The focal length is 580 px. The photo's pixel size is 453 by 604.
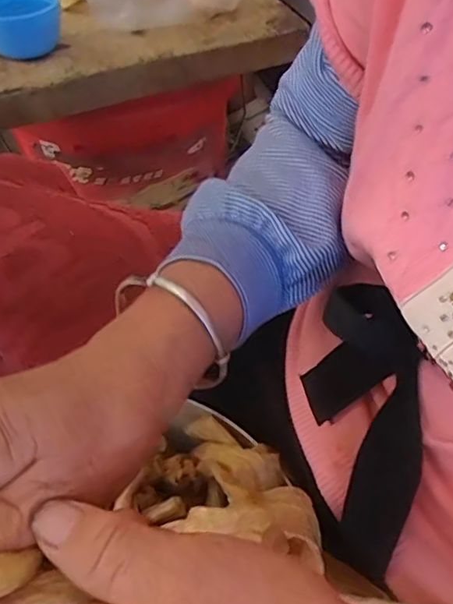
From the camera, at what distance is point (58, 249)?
0.353 meters

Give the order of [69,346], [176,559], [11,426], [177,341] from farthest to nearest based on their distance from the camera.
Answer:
[69,346] > [177,341] > [11,426] > [176,559]

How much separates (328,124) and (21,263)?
0.193 meters

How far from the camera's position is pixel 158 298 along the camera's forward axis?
0.268 m

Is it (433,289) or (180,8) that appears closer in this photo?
(433,289)

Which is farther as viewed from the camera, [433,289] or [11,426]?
[433,289]

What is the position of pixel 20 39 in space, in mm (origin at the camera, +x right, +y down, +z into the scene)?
(-196, -250, 541)

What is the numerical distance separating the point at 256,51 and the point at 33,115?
236mm

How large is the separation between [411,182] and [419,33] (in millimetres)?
55

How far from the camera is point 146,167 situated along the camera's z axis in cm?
68.0

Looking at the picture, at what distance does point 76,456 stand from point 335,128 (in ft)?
0.675

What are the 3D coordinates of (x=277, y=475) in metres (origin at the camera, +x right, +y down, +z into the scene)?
(0.032, 0.108, 0.375)

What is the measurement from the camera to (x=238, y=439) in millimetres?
410

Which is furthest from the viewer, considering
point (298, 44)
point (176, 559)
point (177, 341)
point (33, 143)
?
point (33, 143)

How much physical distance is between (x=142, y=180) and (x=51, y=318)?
0.365 m

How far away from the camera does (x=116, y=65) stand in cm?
54.4

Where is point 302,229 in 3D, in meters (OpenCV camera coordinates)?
(0.038, -0.037, 0.292)

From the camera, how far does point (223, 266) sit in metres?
0.276

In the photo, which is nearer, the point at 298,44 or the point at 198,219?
the point at 198,219

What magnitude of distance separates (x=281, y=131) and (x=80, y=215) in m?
0.140

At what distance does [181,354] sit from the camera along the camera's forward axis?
0.252m

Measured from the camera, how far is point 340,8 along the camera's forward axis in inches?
9.94

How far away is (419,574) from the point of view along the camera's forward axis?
11.93 inches
